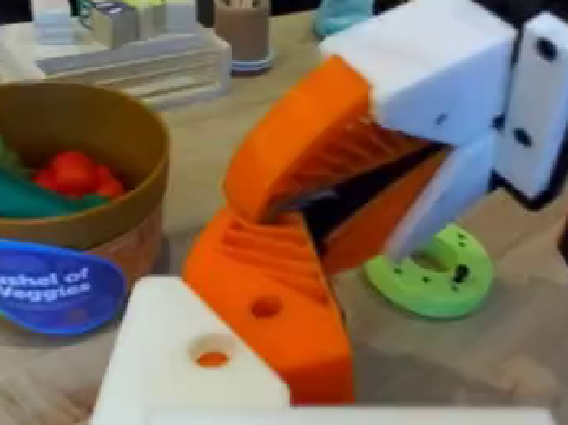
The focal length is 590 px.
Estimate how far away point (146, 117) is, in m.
0.36
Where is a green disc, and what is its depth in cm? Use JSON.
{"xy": [437, 284], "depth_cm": 38.5}
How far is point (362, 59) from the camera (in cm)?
17.1
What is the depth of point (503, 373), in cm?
36.0
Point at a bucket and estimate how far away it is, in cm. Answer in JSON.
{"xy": [43, 271], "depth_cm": 28.9}
